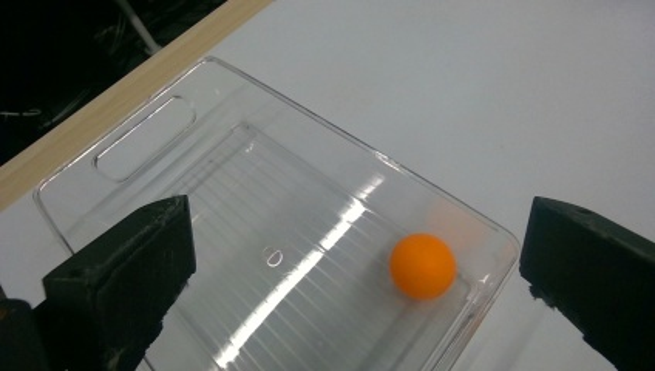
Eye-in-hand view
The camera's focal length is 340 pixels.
**60 millimeters of clearance, enough for the orange ball?**
Yes

**camera to the tray distance pls
Use millimetres.**
276

**Tell me how far into the scene the orange ball sits, measured from the camera. Use millimetres.**
200

